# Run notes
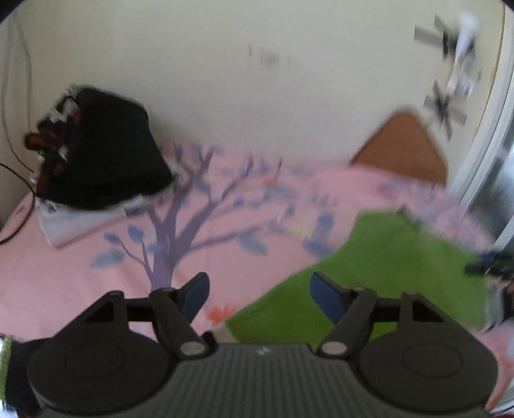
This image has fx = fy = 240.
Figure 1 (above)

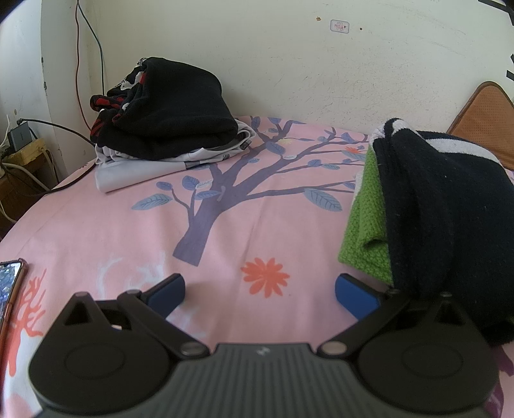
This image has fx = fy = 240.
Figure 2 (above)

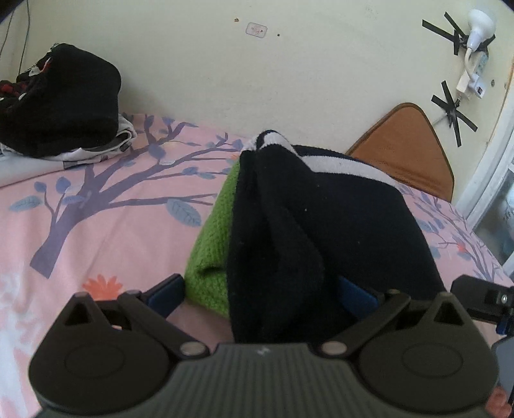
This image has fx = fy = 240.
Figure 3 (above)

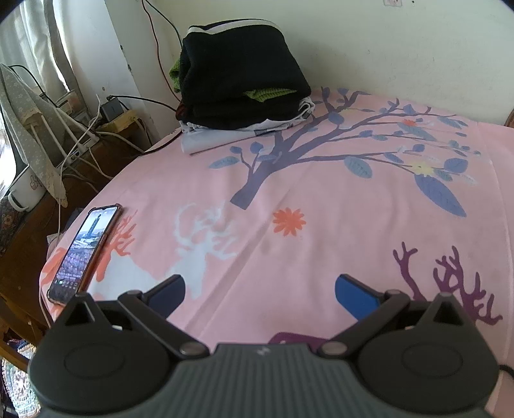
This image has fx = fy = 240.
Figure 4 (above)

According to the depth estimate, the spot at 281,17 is 36cm from the camera.
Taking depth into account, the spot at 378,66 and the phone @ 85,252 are 57cm apart.
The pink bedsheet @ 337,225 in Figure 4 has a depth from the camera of 20cm.
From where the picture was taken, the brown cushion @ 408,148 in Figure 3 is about 46cm away.
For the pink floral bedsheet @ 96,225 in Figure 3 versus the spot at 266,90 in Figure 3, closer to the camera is the pink floral bedsheet @ 96,225 in Figure 3.
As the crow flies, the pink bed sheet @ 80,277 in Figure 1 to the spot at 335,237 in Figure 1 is 32cm.
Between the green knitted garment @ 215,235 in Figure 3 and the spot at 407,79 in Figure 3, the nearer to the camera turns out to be the green knitted garment @ 215,235 in Figure 3.
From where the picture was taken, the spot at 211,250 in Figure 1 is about 26cm away.
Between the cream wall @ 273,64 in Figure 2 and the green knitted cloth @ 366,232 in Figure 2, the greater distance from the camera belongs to the cream wall.
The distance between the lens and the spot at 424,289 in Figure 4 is 14cm.
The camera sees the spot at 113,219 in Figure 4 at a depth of 28cm.
